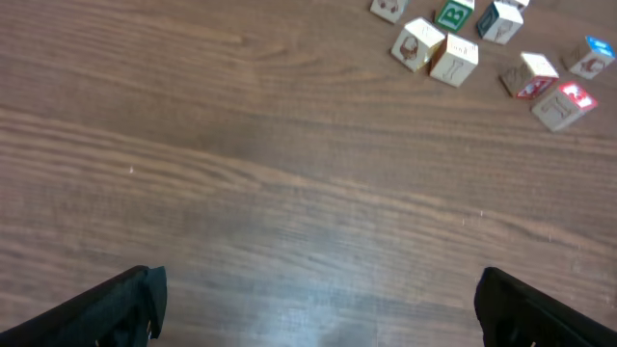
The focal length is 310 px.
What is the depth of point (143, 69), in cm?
21.8
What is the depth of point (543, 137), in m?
0.287
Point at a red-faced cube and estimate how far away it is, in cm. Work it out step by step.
Pixel: (569, 101)
Edges: (552, 90), (575, 120)
Span in the image = √((575 - 552)² + (120 - 90)²) = 38 px
True span ≈ 3.3 cm
Distance from the camera = focal length · true span / span in the image = 310 · 3.3 / 38 = 26.9 cm
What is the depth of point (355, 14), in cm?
32.0
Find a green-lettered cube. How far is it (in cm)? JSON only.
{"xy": [444, 17], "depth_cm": 34.3}
